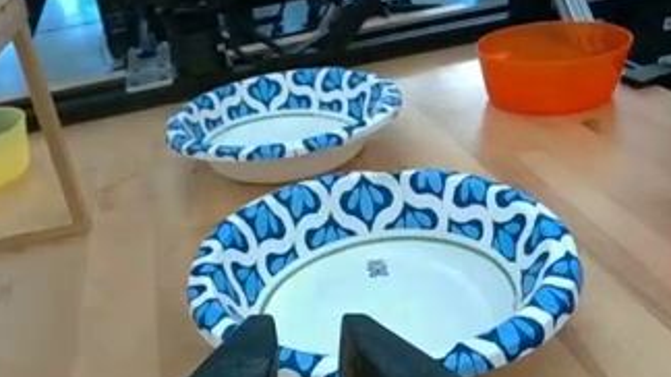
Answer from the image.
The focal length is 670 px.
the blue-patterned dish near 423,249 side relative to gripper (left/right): Right
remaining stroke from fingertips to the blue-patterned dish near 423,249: 25.7 cm
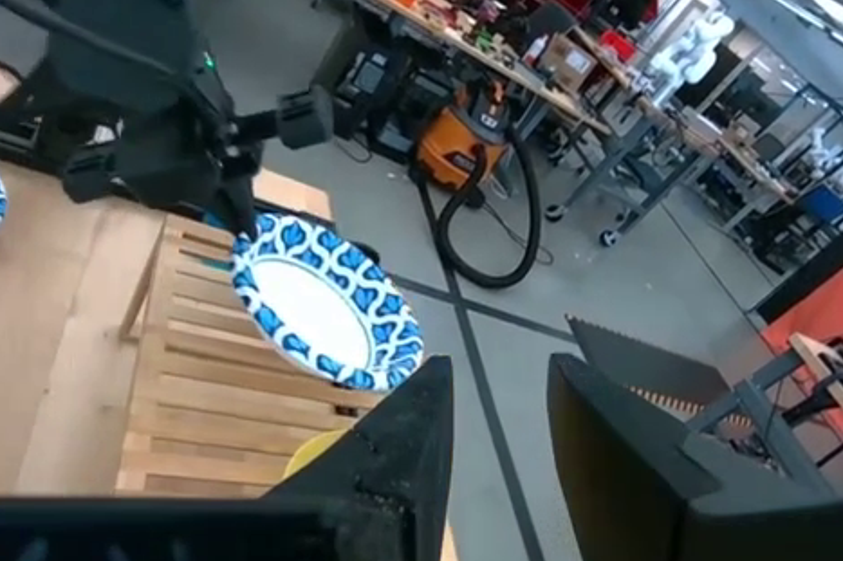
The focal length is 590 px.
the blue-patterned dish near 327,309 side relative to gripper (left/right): Left
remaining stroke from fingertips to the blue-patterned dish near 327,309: 38.4 cm
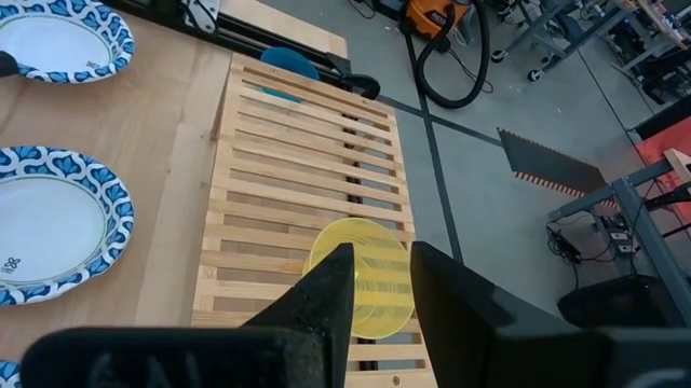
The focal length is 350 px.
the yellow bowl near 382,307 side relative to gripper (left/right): Right
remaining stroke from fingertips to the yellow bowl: 20.2 cm
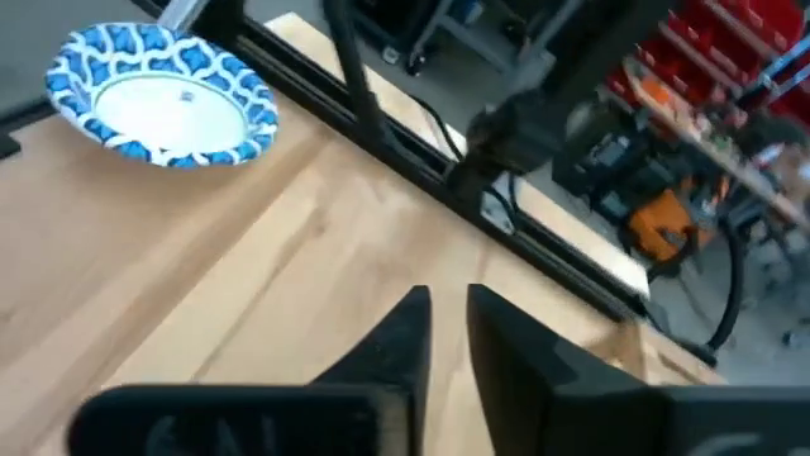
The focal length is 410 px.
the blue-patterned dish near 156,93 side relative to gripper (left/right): Left
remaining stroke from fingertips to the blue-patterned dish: 33.2 cm
